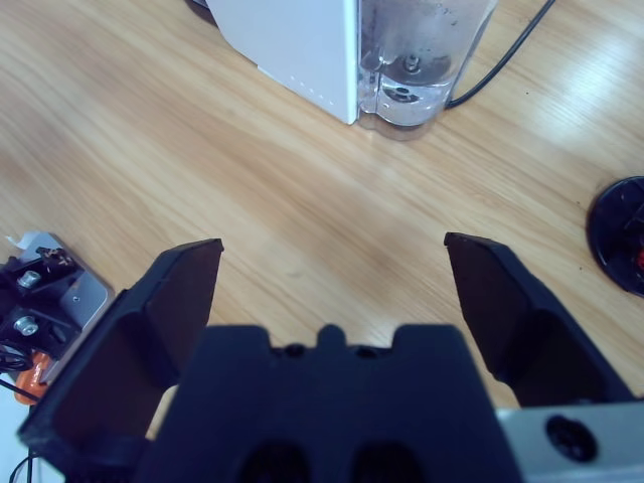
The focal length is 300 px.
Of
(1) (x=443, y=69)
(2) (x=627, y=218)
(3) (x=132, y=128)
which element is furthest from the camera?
(3) (x=132, y=128)

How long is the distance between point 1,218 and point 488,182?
1.679ft

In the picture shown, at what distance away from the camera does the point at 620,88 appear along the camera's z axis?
28.5 cm

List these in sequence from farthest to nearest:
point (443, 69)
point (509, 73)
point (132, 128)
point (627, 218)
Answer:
1. point (132, 128)
2. point (509, 73)
3. point (627, 218)
4. point (443, 69)

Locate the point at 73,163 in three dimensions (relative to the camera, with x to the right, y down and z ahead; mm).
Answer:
(-278, -100, 319)

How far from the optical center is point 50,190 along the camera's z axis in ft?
1.036

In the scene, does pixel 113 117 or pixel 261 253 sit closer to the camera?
pixel 261 253

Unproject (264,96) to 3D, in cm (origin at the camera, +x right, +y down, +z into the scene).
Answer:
(-7.0, -16.9, 31.5)

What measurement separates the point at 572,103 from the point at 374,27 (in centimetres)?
22.9

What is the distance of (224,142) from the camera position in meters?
0.309

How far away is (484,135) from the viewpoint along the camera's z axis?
0.944ft

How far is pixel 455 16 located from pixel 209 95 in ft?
0.838

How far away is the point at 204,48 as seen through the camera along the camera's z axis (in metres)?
0.332

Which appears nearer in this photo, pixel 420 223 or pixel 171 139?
pixel 420 223

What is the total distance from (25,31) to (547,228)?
0.667 meters

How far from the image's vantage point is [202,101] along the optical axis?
12.60 inches

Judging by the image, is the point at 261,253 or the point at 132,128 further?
the point at 132,128

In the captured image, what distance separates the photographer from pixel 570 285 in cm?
25.7

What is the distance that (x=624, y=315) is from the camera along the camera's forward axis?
0.816 ft

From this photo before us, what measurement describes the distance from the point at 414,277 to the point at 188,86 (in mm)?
313

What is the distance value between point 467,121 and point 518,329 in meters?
0.274

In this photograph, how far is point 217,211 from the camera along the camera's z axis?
0.295 meters

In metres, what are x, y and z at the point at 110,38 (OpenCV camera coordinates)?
(-0.264, -0.260, 0.347)
